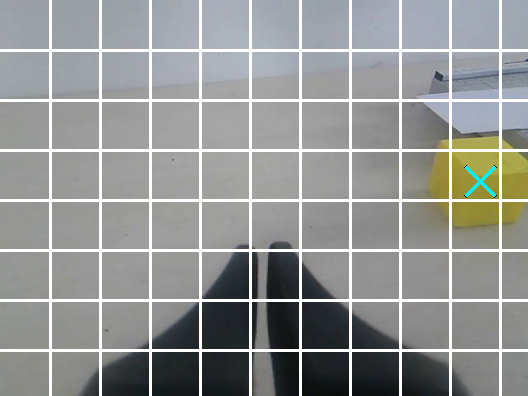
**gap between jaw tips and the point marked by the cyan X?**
around 0.291 meters

